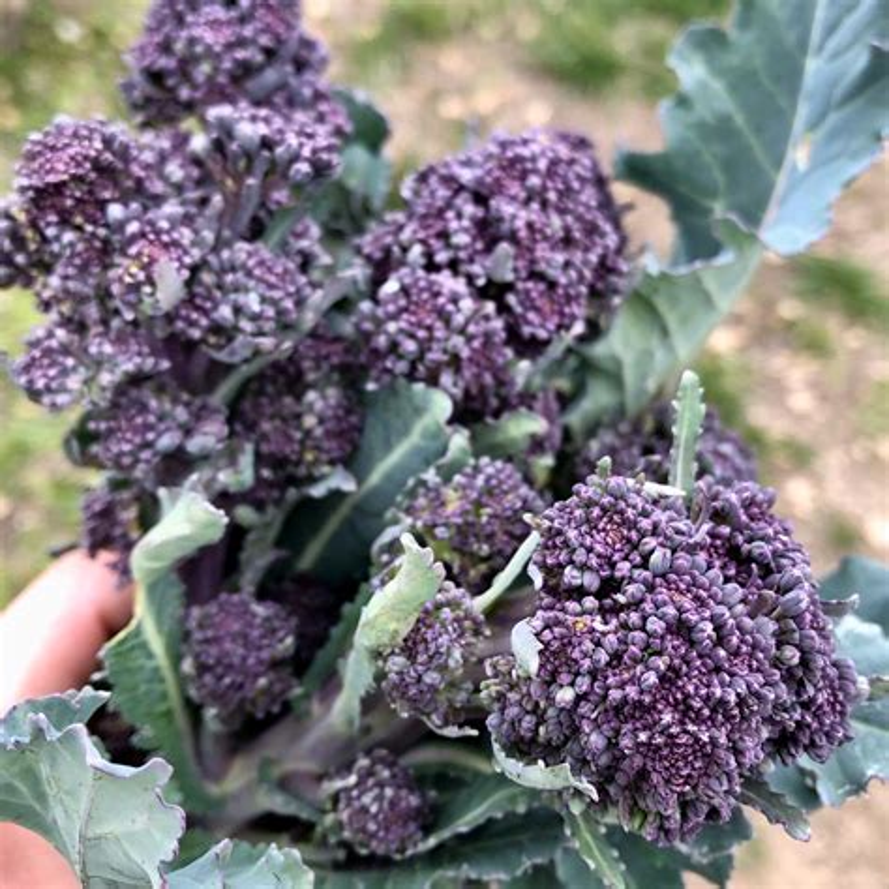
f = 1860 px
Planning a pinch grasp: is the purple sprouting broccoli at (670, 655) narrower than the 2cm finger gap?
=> No.
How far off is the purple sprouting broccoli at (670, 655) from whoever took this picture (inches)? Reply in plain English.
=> The purple sprouting broccoli at (670, 655) has a depth from the camera of 11in.
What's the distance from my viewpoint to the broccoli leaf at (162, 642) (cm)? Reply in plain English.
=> The camera is separated from the broccoli leaf at (162, 642) by 35cm.
